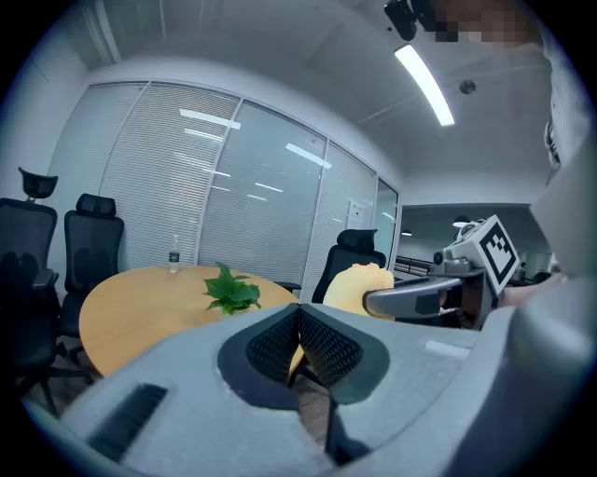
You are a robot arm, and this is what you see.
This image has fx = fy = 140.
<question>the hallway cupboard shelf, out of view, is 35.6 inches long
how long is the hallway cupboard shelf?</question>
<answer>35.6 inches</answer>
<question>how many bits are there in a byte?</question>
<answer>eight bits</answer>
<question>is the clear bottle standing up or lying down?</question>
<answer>it's standing upright.</answer>
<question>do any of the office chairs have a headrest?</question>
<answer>yes, they have black headrests.</answer>
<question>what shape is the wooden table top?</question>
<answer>round</answer>
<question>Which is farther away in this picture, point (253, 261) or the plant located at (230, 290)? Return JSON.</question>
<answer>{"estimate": "point (253, 261)"}</answer>
